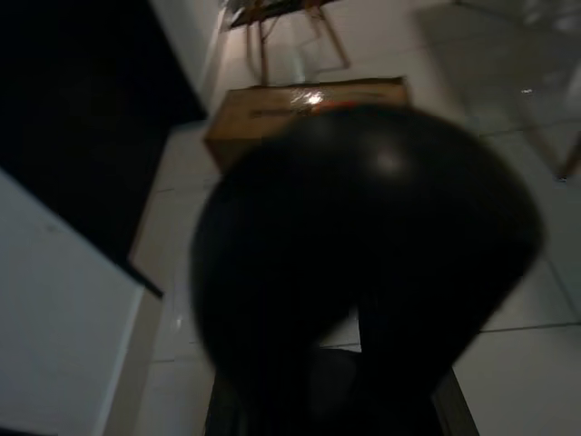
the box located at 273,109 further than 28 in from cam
yes
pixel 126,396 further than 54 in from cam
no
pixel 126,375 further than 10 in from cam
yes
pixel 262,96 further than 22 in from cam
yes
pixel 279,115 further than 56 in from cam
no
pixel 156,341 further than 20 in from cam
yes
